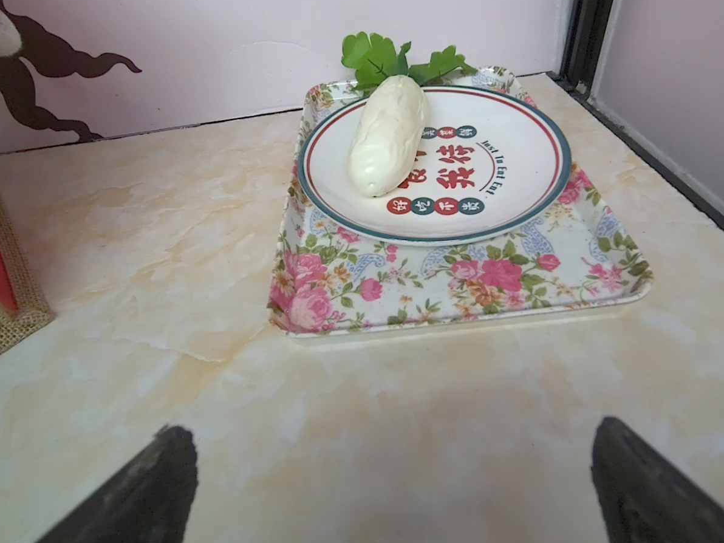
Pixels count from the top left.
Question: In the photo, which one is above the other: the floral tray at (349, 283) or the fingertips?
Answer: the floral tray at (349, 283)

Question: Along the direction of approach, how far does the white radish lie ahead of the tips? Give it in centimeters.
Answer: 23.6

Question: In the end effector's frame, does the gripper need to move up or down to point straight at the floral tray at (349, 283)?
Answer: down

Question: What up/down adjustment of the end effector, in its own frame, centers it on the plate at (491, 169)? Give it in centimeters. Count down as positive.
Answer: 2.5

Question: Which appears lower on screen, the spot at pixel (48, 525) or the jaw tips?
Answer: the spot at pixel (48, 525)

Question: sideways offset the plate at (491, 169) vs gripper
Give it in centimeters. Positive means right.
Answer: 7.4

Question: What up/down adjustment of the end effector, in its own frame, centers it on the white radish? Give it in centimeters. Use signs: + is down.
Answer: -1.5

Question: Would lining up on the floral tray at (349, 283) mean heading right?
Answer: no

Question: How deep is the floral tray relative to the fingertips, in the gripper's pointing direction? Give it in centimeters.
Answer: 14.8

